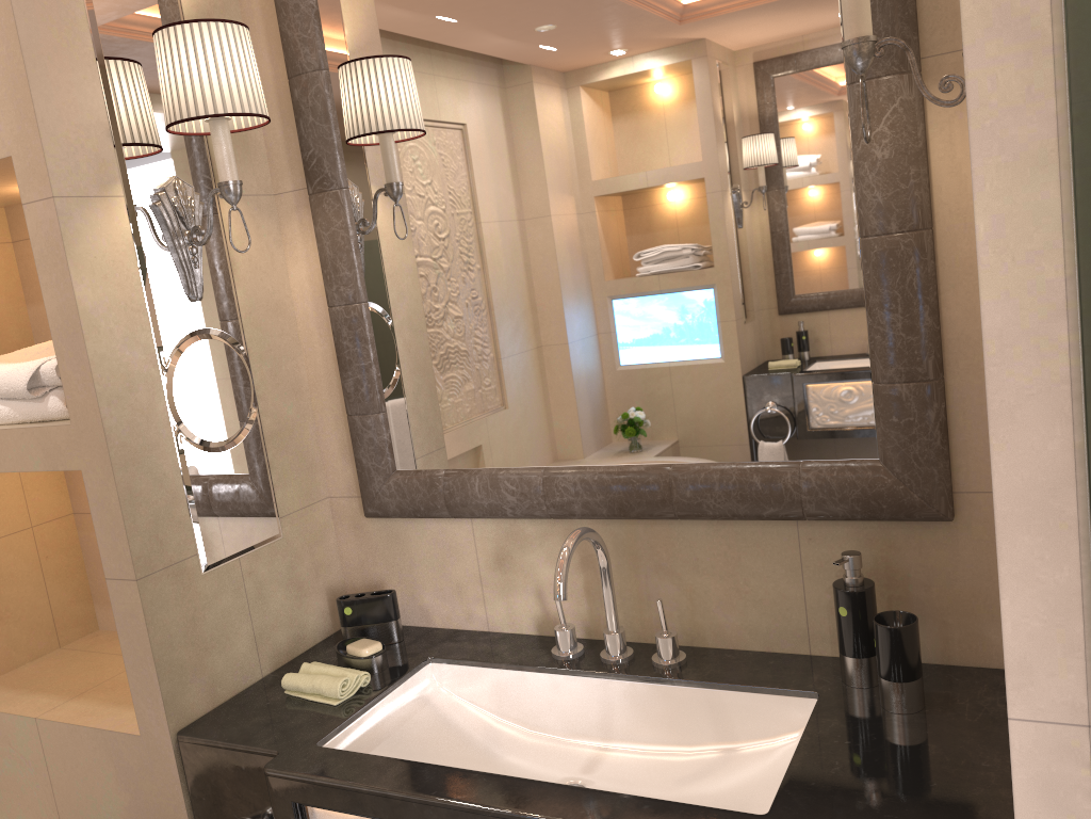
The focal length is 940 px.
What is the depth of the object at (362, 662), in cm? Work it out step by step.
Endpoints: (336, 645), (388, 664)
Real size ≈ 10.6 cm
Apparent size = √((388 - 336)² + (664 - 645)²) = 55 px
Depth = focal length × real size / apparent size = 940 × 10.6 / 55 = 181.2 cm
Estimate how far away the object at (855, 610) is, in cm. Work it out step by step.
Endpoints: (850, 550), (862, 688)
Real size ≈ 21.6 cm
Apparent size = √((862 - 850)² + (688 - 550)²) = 139 px
Depth = focal length × real size / apparent size = 940 × 21.6 / 139 = 146.1 cm
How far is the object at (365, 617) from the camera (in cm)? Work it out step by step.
Endpoints: (339, 617), (400, 617)
Real size ≈ 12.3 cm
Apparent size = 400 - 339 = 61 px
Depth = focal length × real size / apparent size = 940 × 12.3 / 61 = 189.5 cm
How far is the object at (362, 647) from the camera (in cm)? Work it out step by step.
Endpoints: (346, 650), (382, 645)
Real size ≈ 7.0 cm
Apparent size = √((382 - 346)² + (650 - 645)²) = 36 px
Depth = focal length × real size / apparent size = 940 × 7.0 / 36 = 182.8 cm
